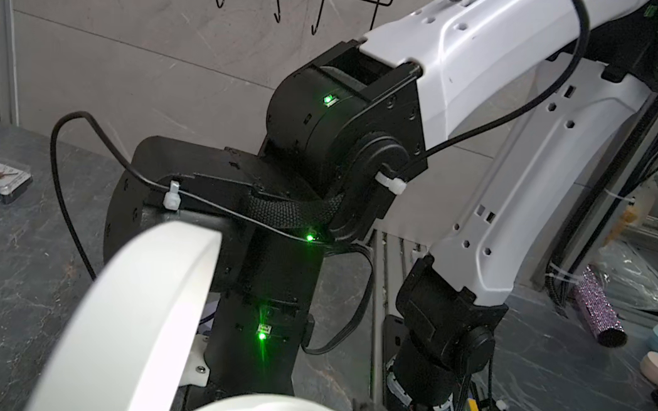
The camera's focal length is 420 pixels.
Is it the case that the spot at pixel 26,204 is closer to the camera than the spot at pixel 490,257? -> Nope.
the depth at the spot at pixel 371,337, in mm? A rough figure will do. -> The spot at pixel 371,337 appears at a camera distance of 534 mm.
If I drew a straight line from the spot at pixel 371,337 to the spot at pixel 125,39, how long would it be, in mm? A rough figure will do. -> The spot at pixel 371,337 and the spot at pixel 125,39 sit about 589 mm from each other.
